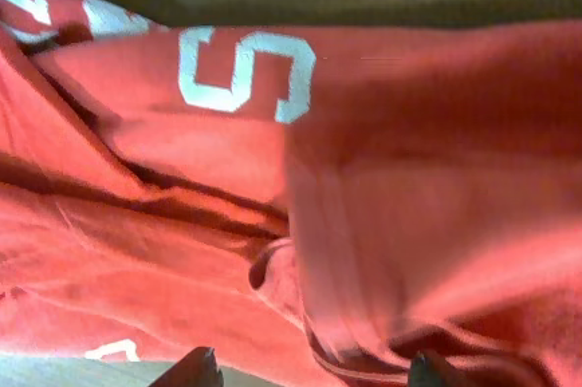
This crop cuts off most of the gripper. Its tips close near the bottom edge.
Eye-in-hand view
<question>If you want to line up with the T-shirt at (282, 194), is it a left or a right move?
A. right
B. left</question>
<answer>B</answer>
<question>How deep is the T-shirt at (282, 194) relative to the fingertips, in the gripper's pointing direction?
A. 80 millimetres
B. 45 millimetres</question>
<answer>A</answer>
